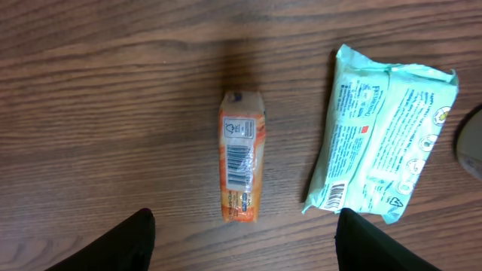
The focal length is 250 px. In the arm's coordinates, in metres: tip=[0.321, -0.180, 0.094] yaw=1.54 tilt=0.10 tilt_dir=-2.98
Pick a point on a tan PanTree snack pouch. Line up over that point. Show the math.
Tan PanTree snack pouch: at (242, 112)
Going straight down, the gripper lands at: (241, 167)
Offset right in the image ≈ -0.001 m
Offset up in the image ≈ 0.032 m
Image right, in the arm's axes = (cos(yaw), sin(yaw)) = (cos(1.54), sin(1.54)) = (0.031, 1.000)
Image up, in the arm's axes = (-sin(yaw), cos(yaw)) = (-1.000, 0.031)
Move = offset right · image right + offset up · image up = -0.001 · (0.031, 1.000) + 0.032 · (-1.000, 0.031) = (-0.032, 0.000) m
Target = tip + move = (0.321, -0.180) + (-0.032, 0.000) = (0.289, -0.180) m
Distance to move = √((-0.032)² + 0.000²) = 0.032 m
Lined up to begin with (within 0.02 m)? 0.032 ≥ 0.02, so no
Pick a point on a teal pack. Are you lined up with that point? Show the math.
Teal pack: at (392, 100)
Going straight down, the gripper lands at: (241, 167)
Offset right in the image ≈ 0.093 m
Offset up in the image ≈ 0.034 m
Image right, in the arm's axes = (cos(yaw), sin(yaw)) = (cos(1.54), sin(1.54)) = (0.031, 1.000)
Image up, in the arm's axes = (-sin(yaw), cos(yaw)) = (-1.000, 0.031)
Move = offset right · image right + offset up · image up = 0.093 · (0.031, 1.000) + 0.034 · (-1.000, 0.031) = (-0.031, 0.094) m
Target = tip + move = (0.321, -0.180) + (-0.031, 0.094) = (0.290, -0.086) m
Distance to move = √((-0.031)² + 0.094²) = 0.099 m
Lined up (within 0.02 m)? 0.099 ≥ 0.02, so no
